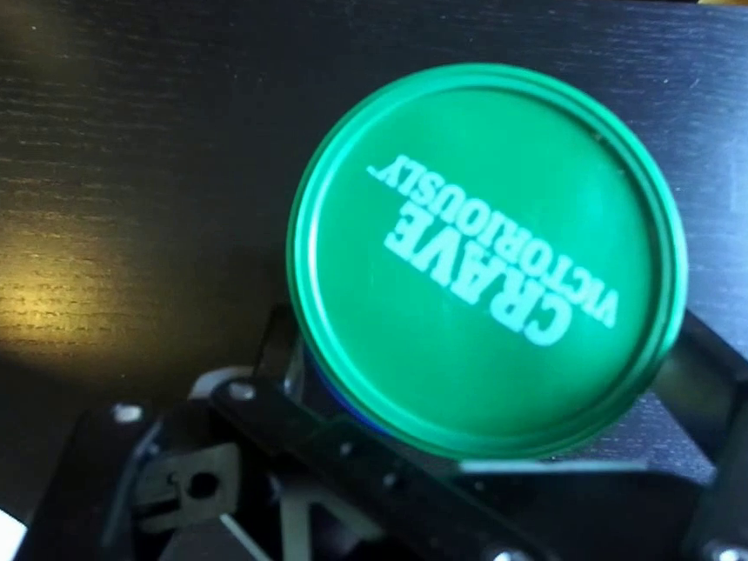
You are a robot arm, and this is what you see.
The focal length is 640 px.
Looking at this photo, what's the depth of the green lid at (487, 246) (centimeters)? Close to 14.4 cm.
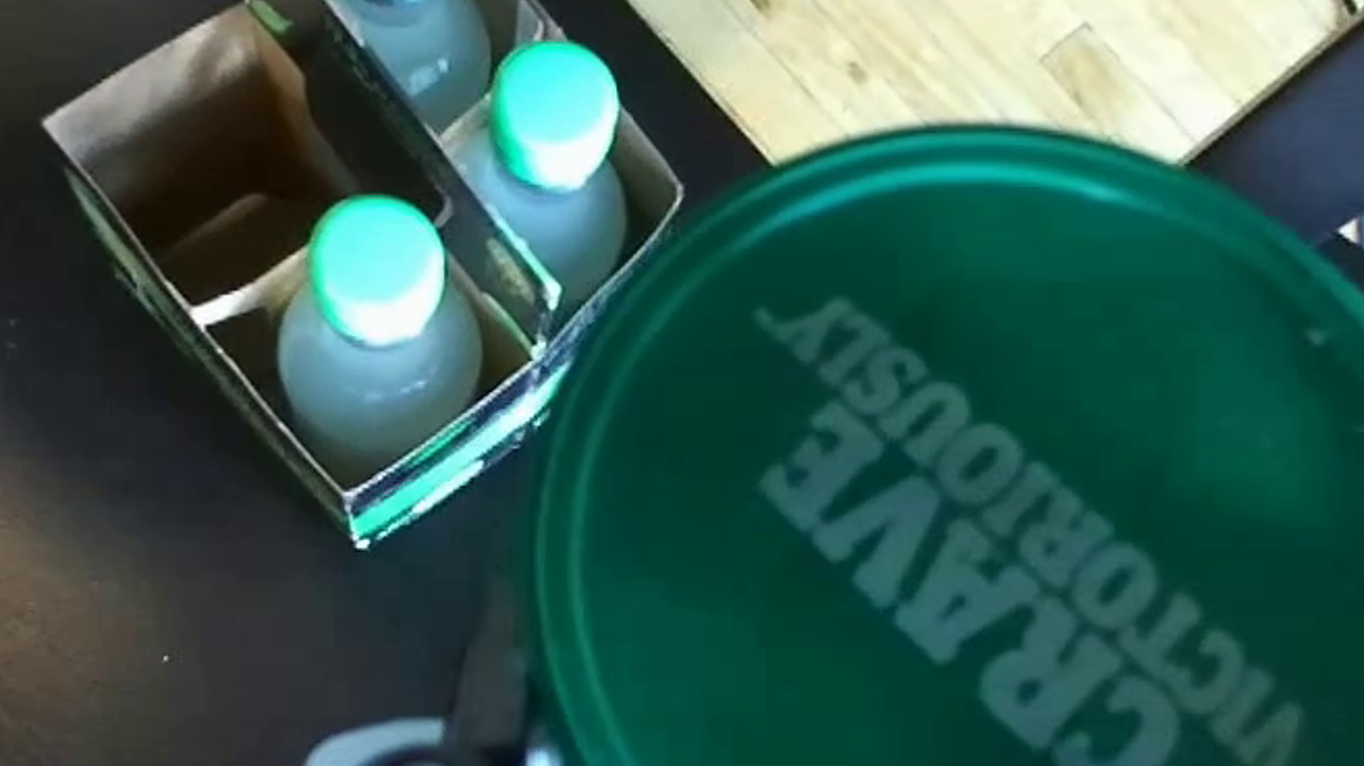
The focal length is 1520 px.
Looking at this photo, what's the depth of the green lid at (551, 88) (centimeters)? Close to 30.7 cm.
